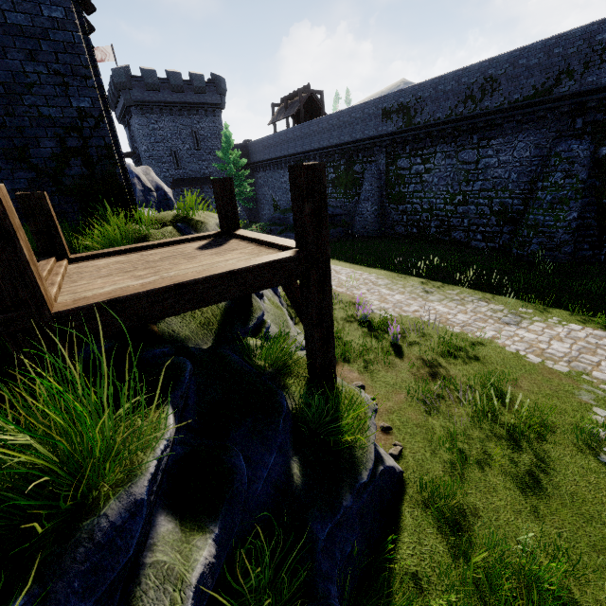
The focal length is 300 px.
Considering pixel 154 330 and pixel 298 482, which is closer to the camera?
pixel 298 482

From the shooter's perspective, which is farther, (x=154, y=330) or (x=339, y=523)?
(x=154, y=330)

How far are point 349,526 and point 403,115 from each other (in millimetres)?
24737

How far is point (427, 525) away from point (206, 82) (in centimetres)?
4398

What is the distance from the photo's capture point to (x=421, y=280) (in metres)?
14.4

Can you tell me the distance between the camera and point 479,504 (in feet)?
15.3

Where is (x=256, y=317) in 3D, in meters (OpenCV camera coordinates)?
(-1.06, 0.33, 6.88)

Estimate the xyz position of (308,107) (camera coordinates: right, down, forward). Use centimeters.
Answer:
(59, -2208, 3422)

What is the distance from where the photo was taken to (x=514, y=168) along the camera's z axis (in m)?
17.2

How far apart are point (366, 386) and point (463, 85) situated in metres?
19.7

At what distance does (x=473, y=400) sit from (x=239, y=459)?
5935 millimetres

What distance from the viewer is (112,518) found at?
1.77m

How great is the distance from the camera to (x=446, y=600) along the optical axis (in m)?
3.65

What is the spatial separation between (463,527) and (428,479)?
80 cm

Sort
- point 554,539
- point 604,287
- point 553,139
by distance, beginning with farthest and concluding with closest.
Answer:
point 553,139, point 604,287, point 554,539

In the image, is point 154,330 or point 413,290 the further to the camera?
point 413,290

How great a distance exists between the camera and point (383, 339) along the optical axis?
374 inches

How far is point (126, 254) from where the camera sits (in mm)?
5301

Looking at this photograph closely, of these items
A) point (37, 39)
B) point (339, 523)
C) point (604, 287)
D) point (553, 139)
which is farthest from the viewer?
point (553, 139)

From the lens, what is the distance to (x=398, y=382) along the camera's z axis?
753 centimetres

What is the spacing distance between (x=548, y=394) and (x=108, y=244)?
32.1ft

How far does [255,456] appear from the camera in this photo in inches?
127

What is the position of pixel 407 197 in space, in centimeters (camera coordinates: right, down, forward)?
(815, -822, 2359)
